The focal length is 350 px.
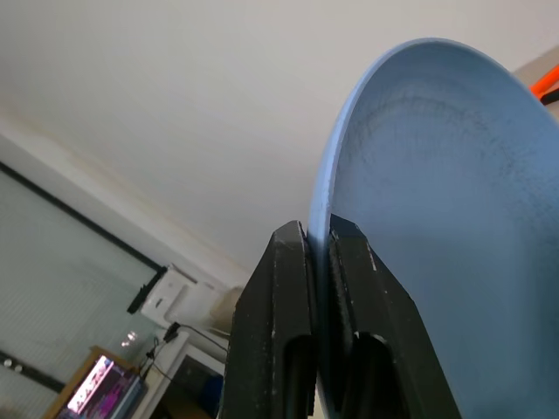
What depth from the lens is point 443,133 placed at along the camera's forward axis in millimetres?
159

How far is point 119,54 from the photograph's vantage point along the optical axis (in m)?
0.864

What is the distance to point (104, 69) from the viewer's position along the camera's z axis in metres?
0.910

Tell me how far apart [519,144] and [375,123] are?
0.335 feet

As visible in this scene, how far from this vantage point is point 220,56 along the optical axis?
2.613 feet

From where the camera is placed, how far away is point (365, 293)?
65mm

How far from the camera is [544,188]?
0.600 feet

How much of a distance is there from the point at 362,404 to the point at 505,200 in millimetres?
163

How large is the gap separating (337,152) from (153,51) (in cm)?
88.3

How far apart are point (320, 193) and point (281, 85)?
76.8 centimetres

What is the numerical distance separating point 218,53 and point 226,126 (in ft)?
0.610

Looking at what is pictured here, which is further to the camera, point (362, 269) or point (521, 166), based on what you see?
point (521, 166)

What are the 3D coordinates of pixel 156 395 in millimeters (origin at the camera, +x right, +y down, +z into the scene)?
(-408, 645, 1177)

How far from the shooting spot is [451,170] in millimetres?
162

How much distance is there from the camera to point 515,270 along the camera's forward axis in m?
0.172

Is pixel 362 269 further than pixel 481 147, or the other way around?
pixel 481 147

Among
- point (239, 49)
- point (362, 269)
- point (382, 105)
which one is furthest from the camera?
point (239, 49)

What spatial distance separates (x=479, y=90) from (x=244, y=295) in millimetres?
160

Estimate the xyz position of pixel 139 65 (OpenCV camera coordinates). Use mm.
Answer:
(-343, -364, 866)

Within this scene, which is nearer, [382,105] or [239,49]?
[382,105]

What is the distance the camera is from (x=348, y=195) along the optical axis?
0.390 ft

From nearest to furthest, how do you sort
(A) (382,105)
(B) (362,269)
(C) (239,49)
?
(B) (362,269) < (A) (382,105) < (C) (239,49)

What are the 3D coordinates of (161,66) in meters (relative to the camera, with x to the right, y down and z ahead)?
(-0.283, -0.353, 0.851)
